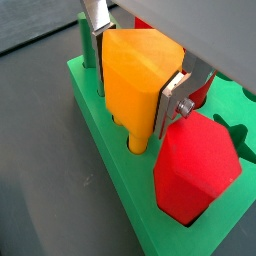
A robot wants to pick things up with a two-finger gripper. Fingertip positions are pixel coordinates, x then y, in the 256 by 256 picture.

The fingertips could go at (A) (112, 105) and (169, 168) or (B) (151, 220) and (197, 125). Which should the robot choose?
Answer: B

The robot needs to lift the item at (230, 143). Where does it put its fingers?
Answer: [[153, 138], [228, 217]]

